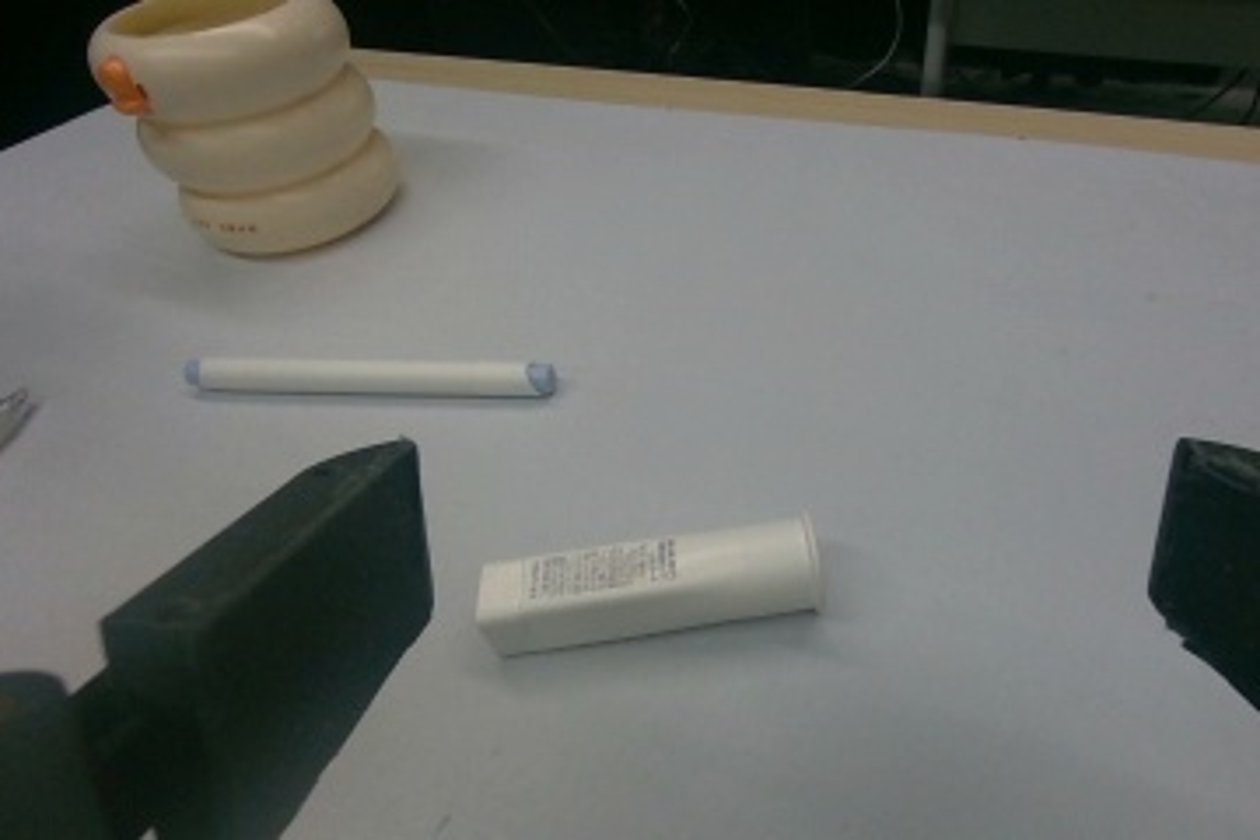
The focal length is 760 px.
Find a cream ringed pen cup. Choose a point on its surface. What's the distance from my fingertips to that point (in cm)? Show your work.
Where the fingertips would meet: pixel (776, 462), depth ~ 11.2 cm
Cream ringed pen cup: pixel (246, 117), depth ~ 31.9 cm
Ahead = object depth - fingertip depth = 31.9 - 11.2 = 20.7 cm
Right of the fingertips ~ -20.7 cm
Down from the fingertips ~ -13.4 cm
Straight-line distance = sqrt(ahead**2 + right**2 + down**2) = sqrt(20.7**2 + (-20.7)**2 + (-13.4)**2) = 32.2 cm
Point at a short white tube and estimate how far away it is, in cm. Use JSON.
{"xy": [652, 582], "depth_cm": 19.1}
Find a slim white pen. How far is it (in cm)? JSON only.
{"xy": [365, 376], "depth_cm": 28.0}
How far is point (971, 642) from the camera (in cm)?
19.6
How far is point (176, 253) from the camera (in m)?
0.371
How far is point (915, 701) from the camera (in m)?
0.186
